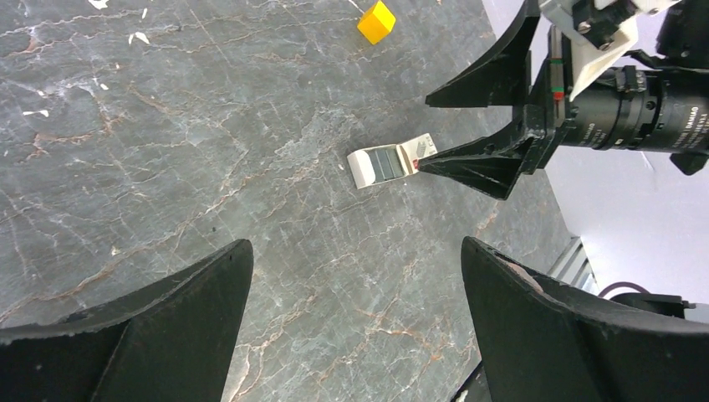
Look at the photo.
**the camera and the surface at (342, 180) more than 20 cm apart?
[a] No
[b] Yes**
[b]

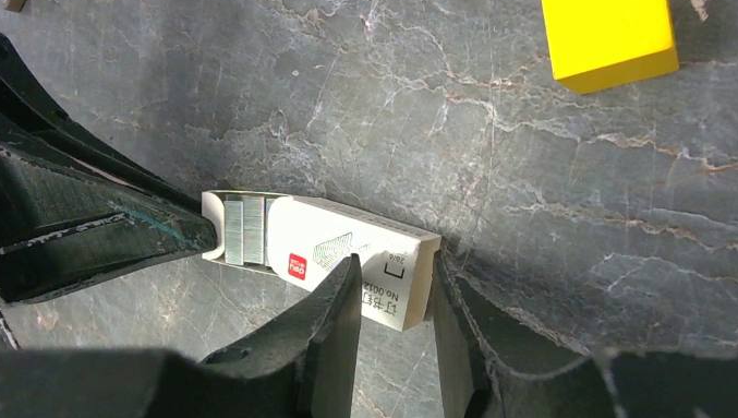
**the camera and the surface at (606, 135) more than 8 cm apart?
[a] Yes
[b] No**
[a]

